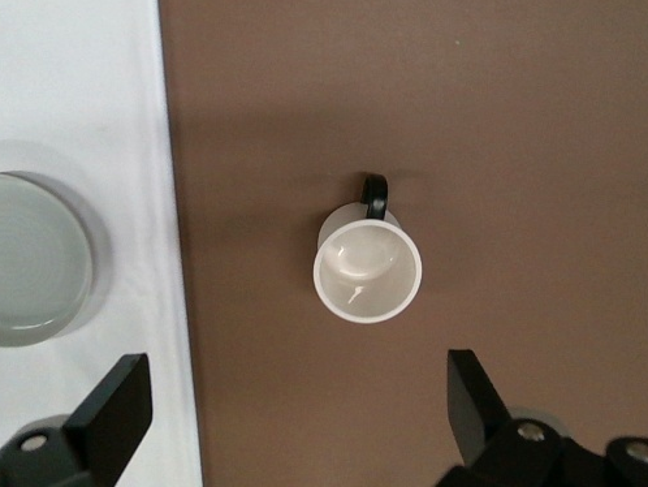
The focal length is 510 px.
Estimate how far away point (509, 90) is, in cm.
49.0
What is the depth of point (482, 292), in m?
0.53
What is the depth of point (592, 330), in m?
0.54
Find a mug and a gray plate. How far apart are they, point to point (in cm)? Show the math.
Mug: at (367, 271), depth ≈ 52.4 cm
Gray plate: at (0, 257), depth ≈ 51.4 cm
Gap across the image ≈ 37.9 cm
Depth gap = 52.4 - 51.4 = 1.0 cm
Total distance = √(gap across the image² + depth gap²) = √(37.9² + 1.0²) = 37.9 cm
